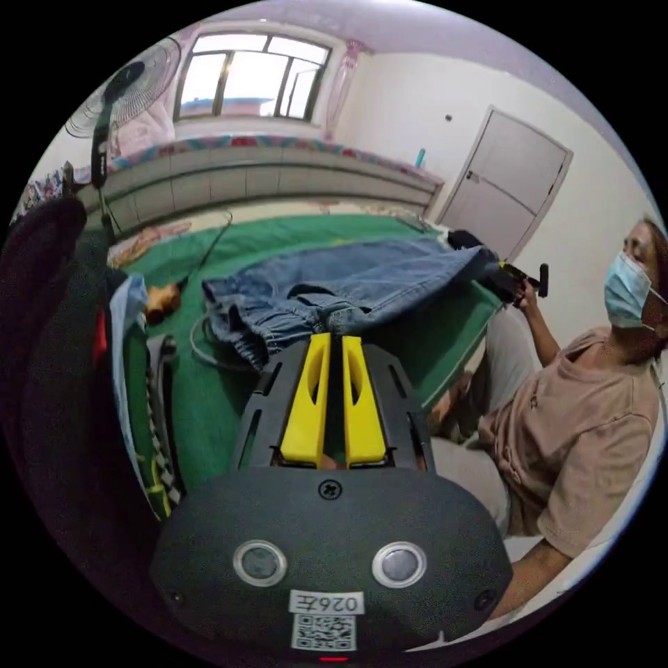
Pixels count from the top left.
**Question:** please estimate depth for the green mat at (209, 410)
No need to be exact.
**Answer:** That's 22 cm.

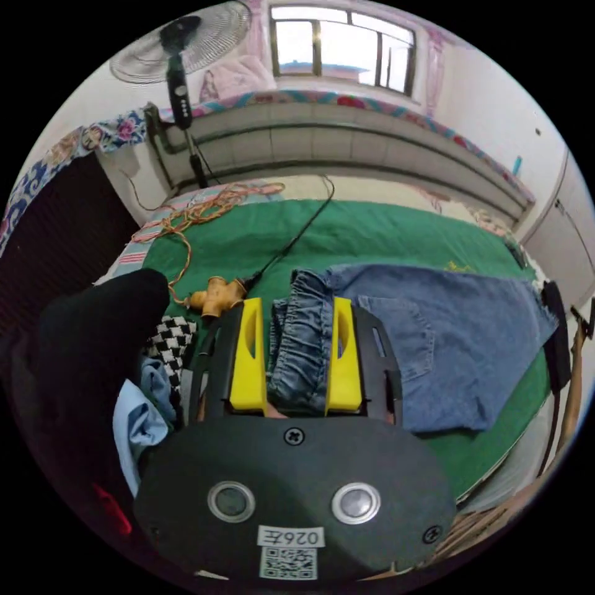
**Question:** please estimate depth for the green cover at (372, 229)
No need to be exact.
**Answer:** That's 35 cm.

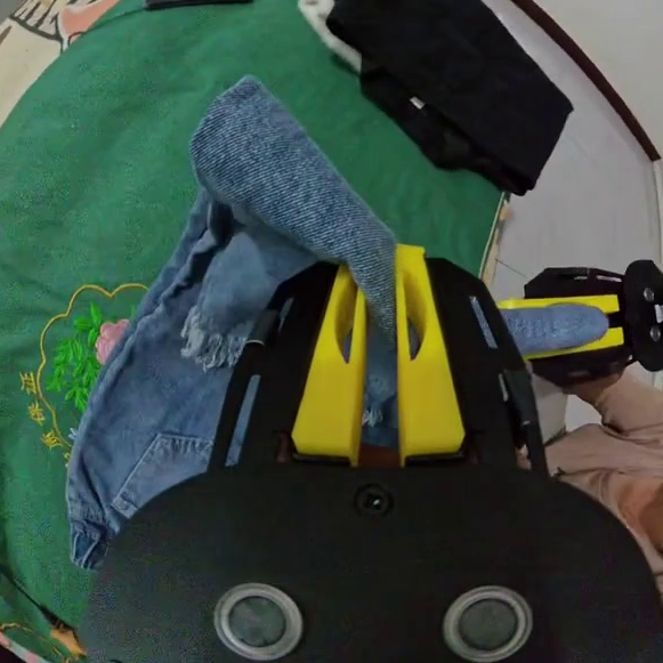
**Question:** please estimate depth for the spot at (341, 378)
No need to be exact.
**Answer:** That's 8 cm.

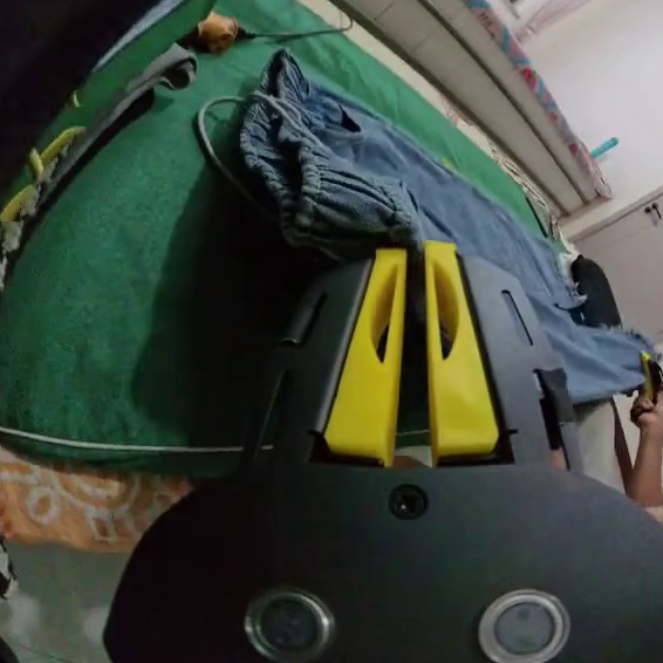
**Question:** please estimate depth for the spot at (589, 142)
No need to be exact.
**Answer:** That's 184 cm.

